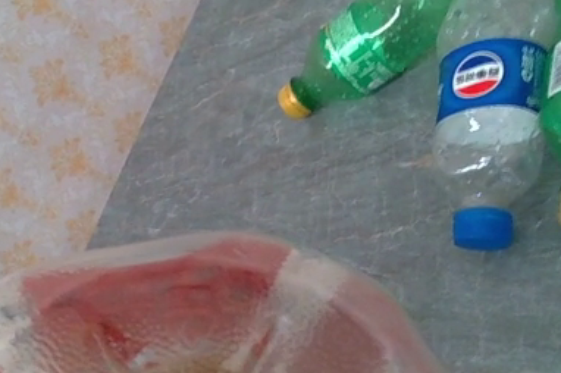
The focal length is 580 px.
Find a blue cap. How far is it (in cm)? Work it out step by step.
Pixel: (482, 226)
Edges: (483, 207), (483, 250)
Apparent size = 250 - 207 = 43 px
Actual size ≈ 2.4 cm
Depth = focal length * actual size / apparent size = 580 * 2.4 / 43 = 32.4 cm
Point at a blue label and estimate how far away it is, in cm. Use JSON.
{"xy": [489, 72], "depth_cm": 31.1}
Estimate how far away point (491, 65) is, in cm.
31.2
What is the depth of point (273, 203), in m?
0.48
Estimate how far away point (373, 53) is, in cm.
39.7
